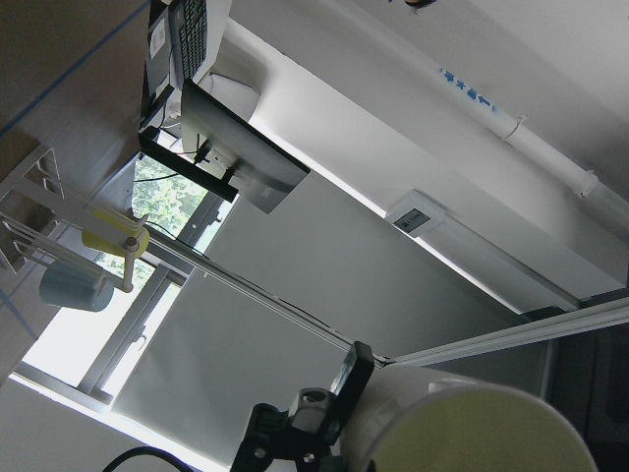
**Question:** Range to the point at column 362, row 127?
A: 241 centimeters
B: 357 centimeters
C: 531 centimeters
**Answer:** A

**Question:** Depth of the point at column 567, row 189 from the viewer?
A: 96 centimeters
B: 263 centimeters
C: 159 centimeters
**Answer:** B

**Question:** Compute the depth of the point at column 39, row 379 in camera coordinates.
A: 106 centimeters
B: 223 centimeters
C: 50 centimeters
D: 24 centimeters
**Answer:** B

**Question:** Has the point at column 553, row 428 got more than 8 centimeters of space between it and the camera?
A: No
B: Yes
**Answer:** B

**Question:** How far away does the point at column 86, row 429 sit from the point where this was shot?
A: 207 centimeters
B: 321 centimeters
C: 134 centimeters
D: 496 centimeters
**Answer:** A

